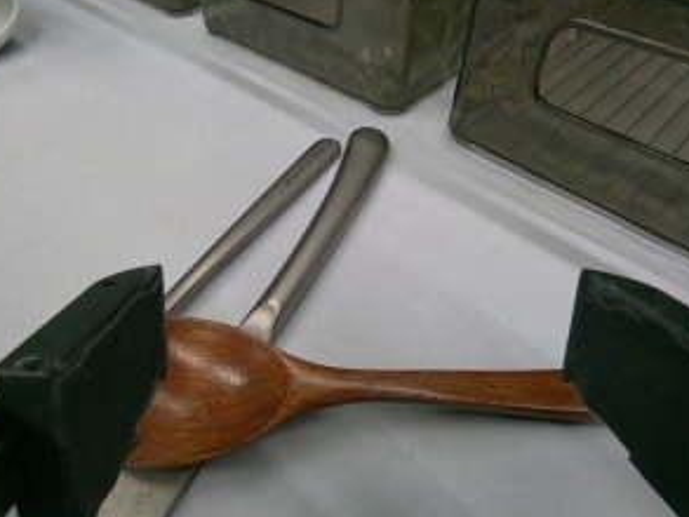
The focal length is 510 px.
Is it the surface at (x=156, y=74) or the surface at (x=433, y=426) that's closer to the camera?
the surface at (x=433, y=426)

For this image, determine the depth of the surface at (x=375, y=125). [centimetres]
23.6 cm

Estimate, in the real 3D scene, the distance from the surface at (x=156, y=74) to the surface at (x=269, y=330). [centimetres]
18.5 cm

